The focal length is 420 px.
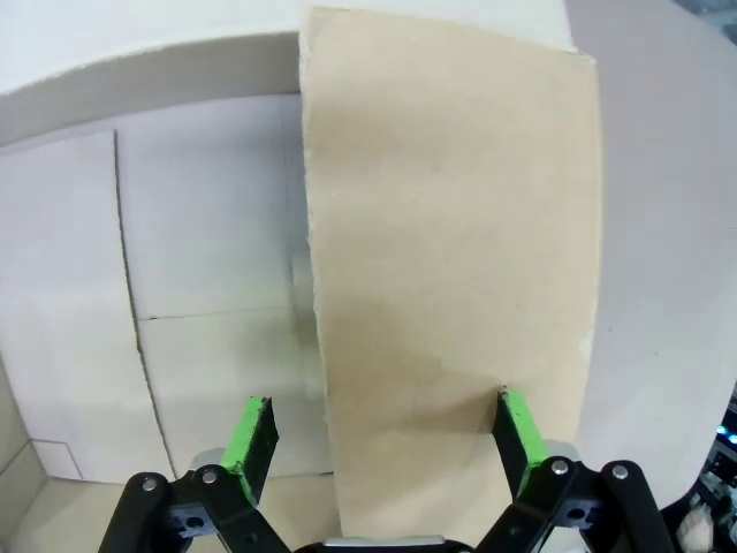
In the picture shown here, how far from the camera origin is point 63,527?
6.99 inches

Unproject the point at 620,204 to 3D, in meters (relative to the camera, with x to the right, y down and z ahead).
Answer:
(0.164, -0.054, 0.230)

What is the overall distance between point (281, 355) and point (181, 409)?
0.069m

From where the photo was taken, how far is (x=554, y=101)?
126 mm

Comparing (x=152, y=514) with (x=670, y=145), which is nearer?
(x=152, y=514)

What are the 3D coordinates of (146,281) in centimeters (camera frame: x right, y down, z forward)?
(-11.0, -0.4, 19.6)

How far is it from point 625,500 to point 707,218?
27.0cm

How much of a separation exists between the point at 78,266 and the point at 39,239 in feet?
0.100

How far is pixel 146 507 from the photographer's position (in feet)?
0.273

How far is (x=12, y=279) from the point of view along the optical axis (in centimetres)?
18.1

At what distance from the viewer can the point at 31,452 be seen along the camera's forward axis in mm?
204

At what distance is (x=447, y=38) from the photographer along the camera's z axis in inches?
4.50

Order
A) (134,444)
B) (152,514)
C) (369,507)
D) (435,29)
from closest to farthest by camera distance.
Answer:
(152,514) → (435,29) → (369,507) → (134,444)

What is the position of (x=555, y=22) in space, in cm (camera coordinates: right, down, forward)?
(6.9, -9.6, 11.8)

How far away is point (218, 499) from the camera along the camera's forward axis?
90 millimetres

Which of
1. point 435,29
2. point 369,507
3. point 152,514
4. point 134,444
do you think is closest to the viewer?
point 152,514

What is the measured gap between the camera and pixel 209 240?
7.68 inches

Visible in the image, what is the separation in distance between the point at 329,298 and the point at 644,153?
23.4cm

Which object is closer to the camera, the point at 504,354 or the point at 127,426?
the point at 504,354

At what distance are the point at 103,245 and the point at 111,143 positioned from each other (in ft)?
0.172

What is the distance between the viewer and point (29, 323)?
18.9cm

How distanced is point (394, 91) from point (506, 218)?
5.5cm

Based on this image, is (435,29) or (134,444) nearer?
(435,29)
